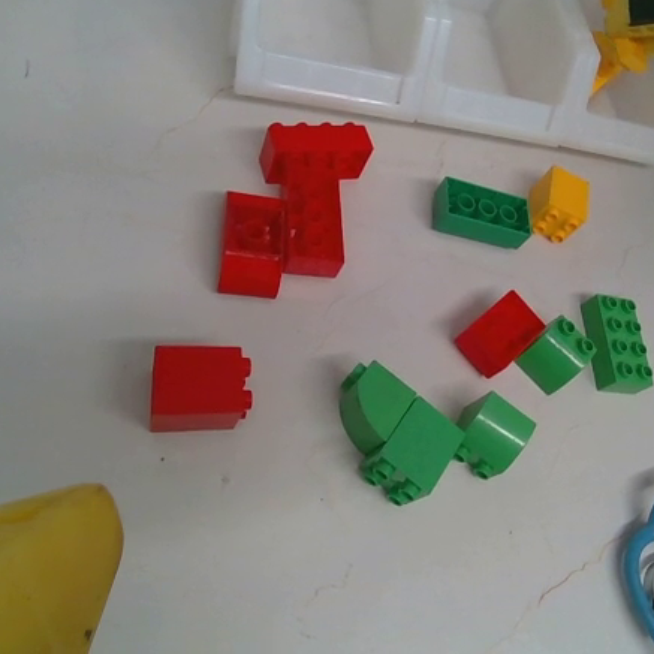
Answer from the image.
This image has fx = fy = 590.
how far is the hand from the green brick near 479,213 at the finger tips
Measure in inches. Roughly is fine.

12 inches.

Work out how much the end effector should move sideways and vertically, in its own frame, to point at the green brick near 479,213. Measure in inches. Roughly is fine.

2 inches to the right, 2 inches down.

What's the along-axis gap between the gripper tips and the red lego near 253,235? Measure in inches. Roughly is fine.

9 inches.

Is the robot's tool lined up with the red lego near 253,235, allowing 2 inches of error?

No.

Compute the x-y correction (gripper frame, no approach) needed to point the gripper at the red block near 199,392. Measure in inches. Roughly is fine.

4 inches to the left, 3 inches down.

